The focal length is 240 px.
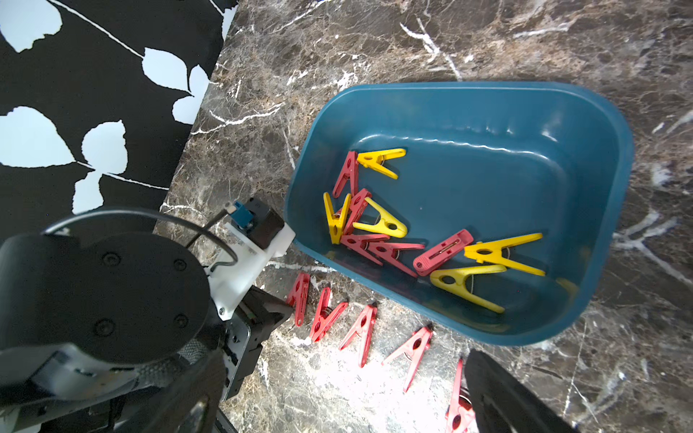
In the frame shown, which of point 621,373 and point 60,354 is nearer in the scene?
point 60,354

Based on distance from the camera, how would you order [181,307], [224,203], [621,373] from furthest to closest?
[224,203]
[621,373]
[181,307]

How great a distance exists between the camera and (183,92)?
587 mm

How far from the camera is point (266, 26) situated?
19.18 inches

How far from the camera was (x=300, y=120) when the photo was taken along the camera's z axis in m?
0.38

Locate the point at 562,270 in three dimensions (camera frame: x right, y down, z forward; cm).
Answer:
(15.9, 3.2, 17.5)

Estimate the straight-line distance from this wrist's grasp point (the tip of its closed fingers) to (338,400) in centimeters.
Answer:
20.0

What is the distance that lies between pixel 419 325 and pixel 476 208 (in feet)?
0.38

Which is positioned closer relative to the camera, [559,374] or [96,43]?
[559,374]

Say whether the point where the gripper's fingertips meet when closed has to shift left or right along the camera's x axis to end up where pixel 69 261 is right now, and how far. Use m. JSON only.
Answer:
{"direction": "left", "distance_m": 0.109}

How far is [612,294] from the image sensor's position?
0.17m

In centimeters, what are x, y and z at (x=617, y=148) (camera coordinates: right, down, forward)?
(15.9, -4.0, 14.0)

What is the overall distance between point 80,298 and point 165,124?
2.040 feet

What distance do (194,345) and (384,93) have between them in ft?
0.82

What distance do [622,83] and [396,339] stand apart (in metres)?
0.27

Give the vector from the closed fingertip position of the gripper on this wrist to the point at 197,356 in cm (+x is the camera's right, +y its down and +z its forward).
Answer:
(-10.8, 4.1, 8.4)

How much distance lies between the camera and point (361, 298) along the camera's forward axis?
0.870ft

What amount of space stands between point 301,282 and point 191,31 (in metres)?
0.64

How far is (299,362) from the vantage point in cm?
28.7

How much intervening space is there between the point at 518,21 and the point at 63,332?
15.34 inches

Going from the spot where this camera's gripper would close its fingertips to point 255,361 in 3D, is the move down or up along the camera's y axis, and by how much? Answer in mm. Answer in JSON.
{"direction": "down", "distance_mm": 59}

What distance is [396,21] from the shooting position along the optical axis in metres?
0.32

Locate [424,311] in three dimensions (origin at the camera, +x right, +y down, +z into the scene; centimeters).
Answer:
(5.6, 5.7, 16.7)

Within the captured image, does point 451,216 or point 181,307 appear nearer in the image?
point 181,307

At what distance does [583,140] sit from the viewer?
0.568 ft

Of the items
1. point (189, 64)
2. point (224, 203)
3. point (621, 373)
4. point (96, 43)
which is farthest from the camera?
point (189, 64)

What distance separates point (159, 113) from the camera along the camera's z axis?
0.56 metres
